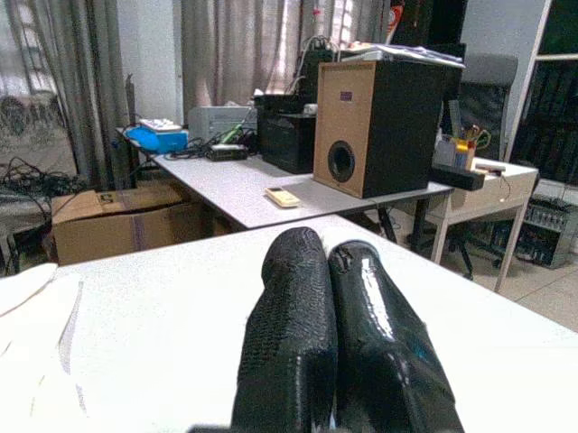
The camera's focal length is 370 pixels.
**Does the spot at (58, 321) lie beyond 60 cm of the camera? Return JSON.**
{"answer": false}

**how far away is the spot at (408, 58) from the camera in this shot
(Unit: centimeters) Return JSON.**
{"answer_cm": 93.5}

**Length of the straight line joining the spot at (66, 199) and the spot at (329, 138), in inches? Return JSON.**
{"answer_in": 37.4}

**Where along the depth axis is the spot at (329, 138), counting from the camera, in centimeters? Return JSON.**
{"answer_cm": 104.8}

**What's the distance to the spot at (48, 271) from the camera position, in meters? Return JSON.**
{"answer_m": 0.517}

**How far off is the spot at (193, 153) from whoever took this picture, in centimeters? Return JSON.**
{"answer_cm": 136.9}

